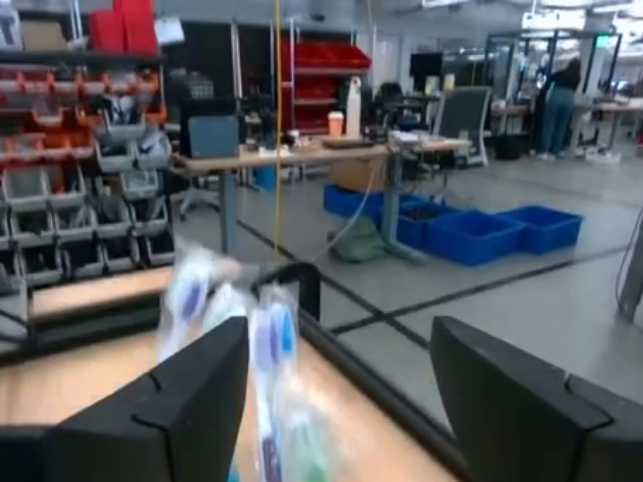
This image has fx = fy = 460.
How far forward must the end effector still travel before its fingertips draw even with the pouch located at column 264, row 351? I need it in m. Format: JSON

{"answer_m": 0.111}

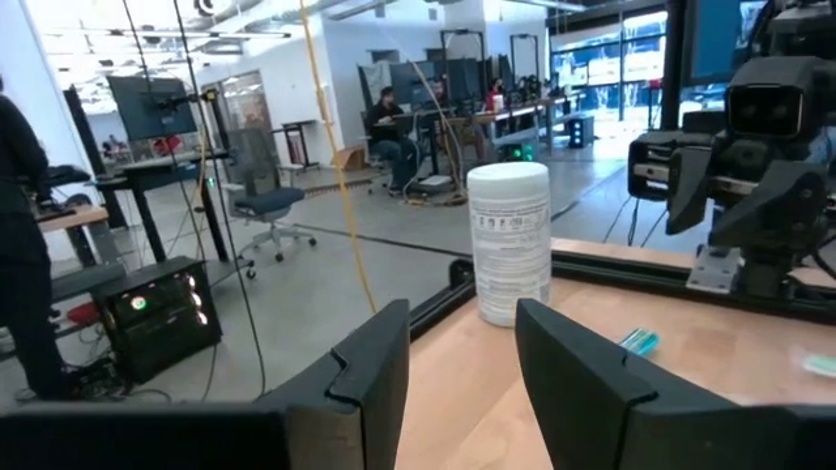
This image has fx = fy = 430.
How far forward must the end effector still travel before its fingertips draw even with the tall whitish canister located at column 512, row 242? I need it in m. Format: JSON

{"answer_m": 0.410}

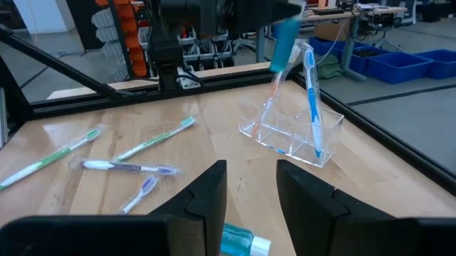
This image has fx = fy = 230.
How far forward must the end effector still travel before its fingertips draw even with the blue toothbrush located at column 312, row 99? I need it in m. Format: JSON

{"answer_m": 0.280}

